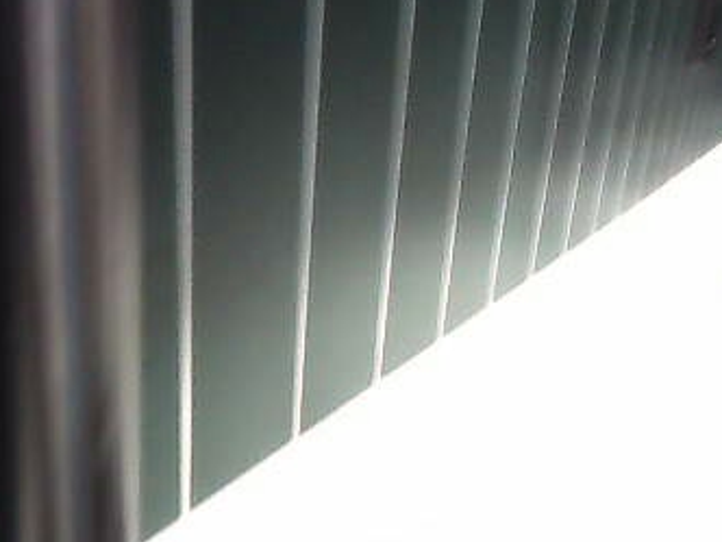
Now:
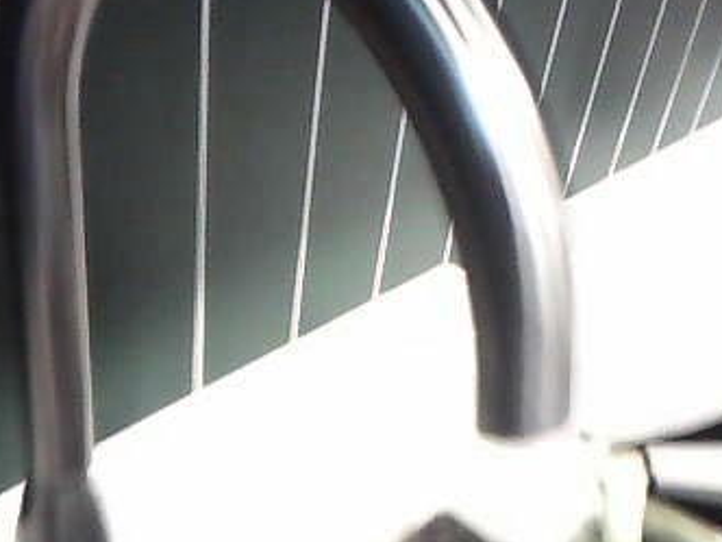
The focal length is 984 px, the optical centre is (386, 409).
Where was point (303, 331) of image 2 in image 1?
[305, 428]
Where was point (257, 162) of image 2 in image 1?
[251, 129]
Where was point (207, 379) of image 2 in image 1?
[197, 499]
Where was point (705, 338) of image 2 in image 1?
out of view
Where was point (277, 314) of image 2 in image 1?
[276, 391]
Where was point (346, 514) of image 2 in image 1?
out of view
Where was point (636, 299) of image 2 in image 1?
[634, 375]
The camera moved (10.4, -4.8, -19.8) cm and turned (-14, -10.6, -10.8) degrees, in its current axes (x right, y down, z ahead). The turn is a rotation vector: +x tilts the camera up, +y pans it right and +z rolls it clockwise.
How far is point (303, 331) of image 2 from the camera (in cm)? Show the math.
Same point in image 1: (305, 428)
Lens distortion: small
With the camera's turn undone = (305, 428) rotated by (14, 10.6, 10.8) degrees = (509, 186)
Disparity in x = 509 - 303 = 206 px
Pixels from centre = 509 - 386 = 123 px
Depth = (focal length * move right - pixels from centre * move ahead) / disparity = (984 * 10.4 - 123 * (-19.8)) / 206 = (10233.6 - (-2435.4)) / 206 = 12669 / 206 = 61.5 cm
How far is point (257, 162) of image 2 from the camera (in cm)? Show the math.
Same point in image 1: (251, 129)
Lens distortion: small
With the camera's turn undone = (251, 129) rotated by (14, 10.6, 10.8) degrees = (514, -160)
Disparity in y = -160 - 162 = -322 px
Pixels from centre = -160 - 409 = -569 px
Depth = (focal length * move down - pixels from centre * move ahead) / disparity = (984 * (-4.8) - (-569) * (-19.8)) / (-322) = (-4723.2 - 11266.2) / (-322) = -15989.4 / (-322) = 49.7 cm
